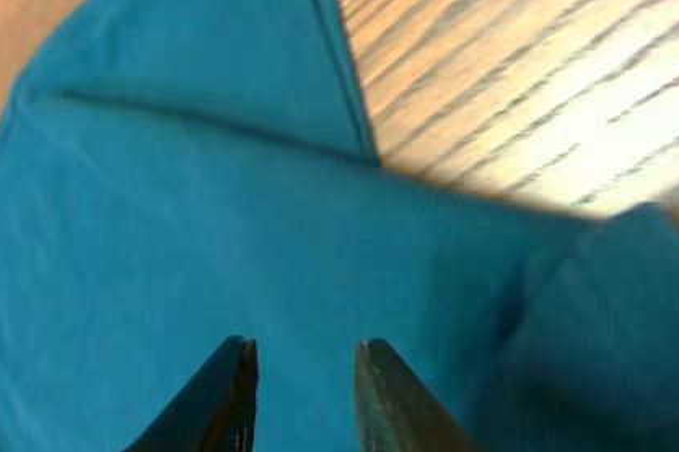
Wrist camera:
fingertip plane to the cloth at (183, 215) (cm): 11.9
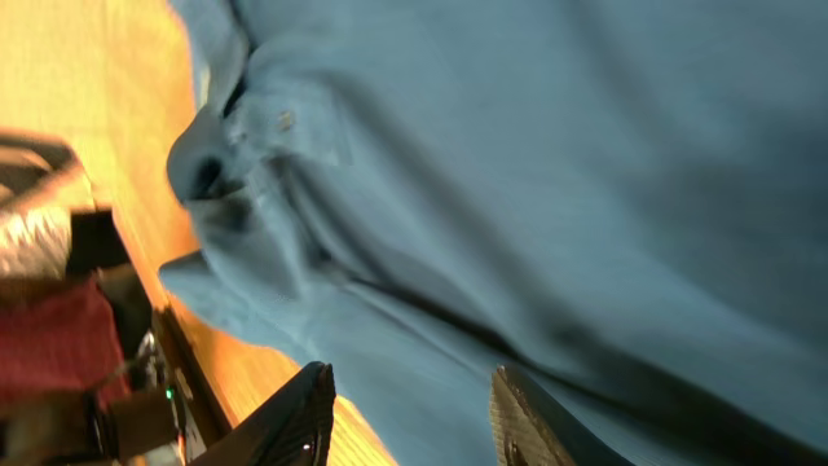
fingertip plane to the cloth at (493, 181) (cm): 8.0
